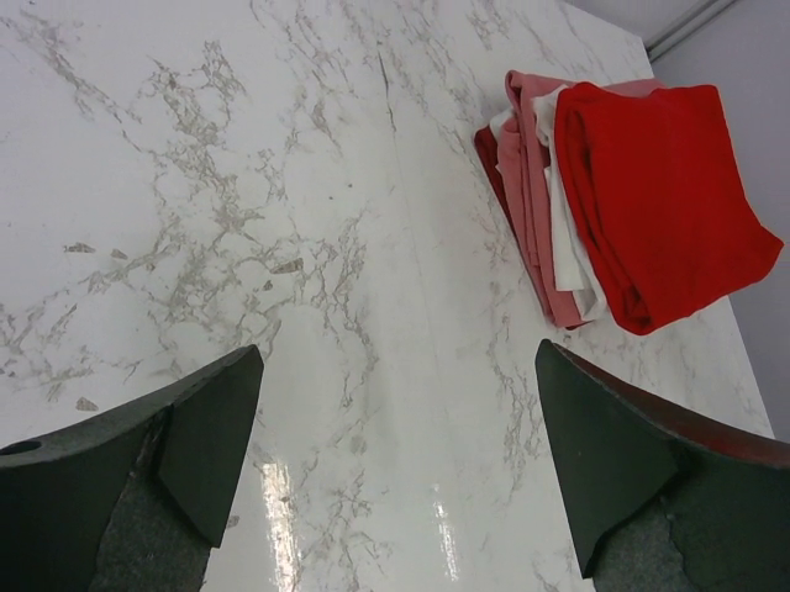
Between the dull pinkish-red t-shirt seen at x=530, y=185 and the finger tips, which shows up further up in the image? the dull pinkish-red t-shirt seen at x=530, y=185
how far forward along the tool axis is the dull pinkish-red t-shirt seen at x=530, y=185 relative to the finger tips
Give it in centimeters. 28.6 cm
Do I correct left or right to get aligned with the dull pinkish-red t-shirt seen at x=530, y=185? right
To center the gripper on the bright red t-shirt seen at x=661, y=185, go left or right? right
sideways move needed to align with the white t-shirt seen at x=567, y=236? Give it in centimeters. right by 15.0 cm
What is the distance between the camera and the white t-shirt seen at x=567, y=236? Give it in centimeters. 43.3 cm
